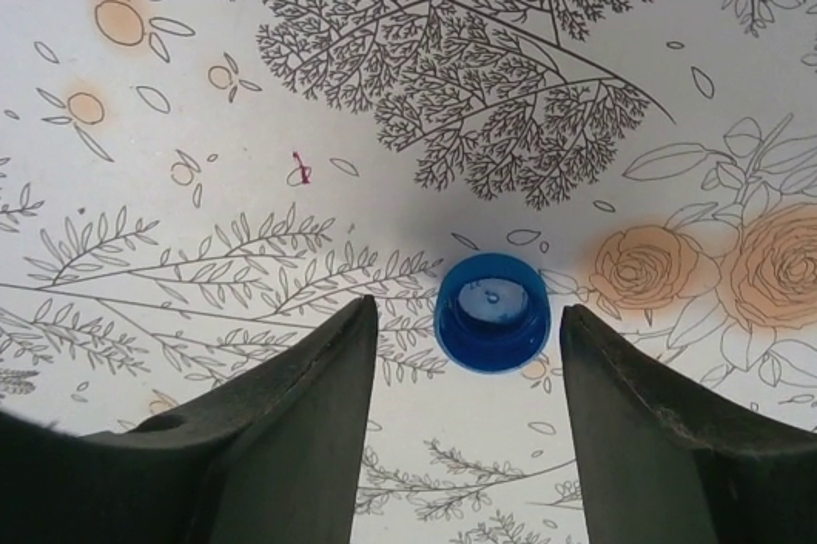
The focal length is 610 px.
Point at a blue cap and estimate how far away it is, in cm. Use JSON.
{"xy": [492, 313], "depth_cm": 16.7}
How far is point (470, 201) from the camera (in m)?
0.156
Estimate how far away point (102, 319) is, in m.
0.176
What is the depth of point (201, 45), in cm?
14.0
